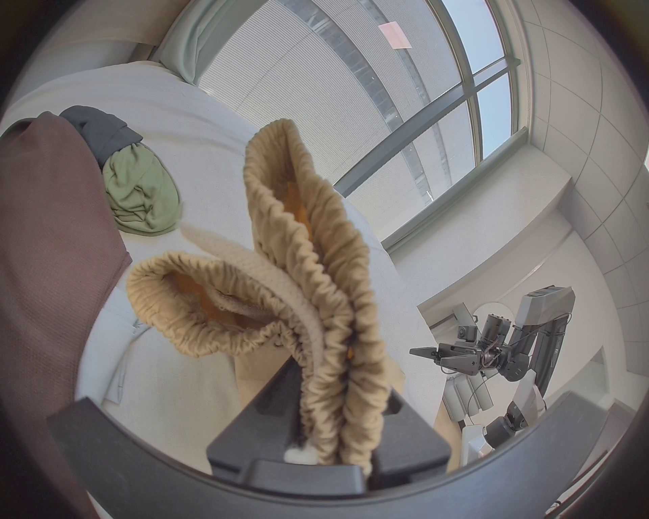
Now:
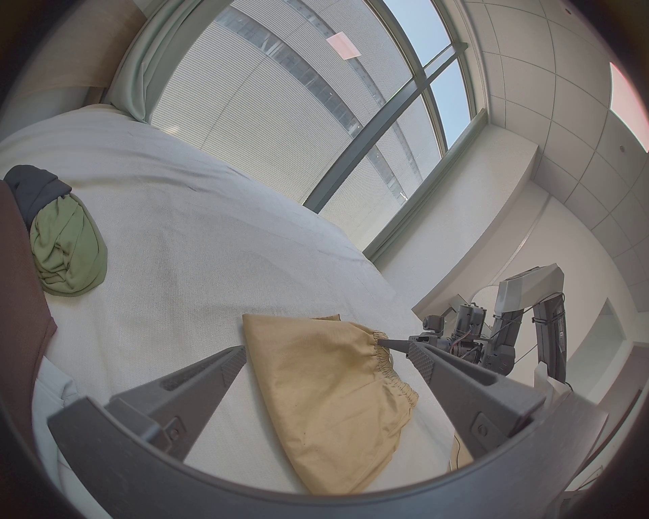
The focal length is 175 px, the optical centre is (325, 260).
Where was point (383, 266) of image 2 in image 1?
[396, 260]
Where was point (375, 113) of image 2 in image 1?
[417, 109]
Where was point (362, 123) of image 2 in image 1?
[401, 114]
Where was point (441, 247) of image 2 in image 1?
[456, 253]
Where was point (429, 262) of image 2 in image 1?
[441, 265]
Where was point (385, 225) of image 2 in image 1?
[407, 221]
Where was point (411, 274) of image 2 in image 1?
[422, 273]
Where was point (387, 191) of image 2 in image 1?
[414, 187]
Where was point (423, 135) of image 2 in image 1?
[461, 140]
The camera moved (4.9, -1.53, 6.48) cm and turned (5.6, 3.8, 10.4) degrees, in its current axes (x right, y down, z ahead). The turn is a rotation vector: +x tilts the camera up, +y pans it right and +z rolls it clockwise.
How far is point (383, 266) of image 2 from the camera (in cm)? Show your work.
Same point in image 1: (396, 260)
Lens distortion: small
Without the rotation = (396, 260) rotated by (-5.6, -3.8, -10.4) degrees = (383, 265)
Disparity in y = 265 - 266 = -1 px, too small to triangulate
Depth by eye ≈ 206.0 cm
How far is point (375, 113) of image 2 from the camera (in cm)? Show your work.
Same point in image 1: (417, 109)
Lens distortion: too large to triangulate
Depth by eye ≈ 119.0 cm
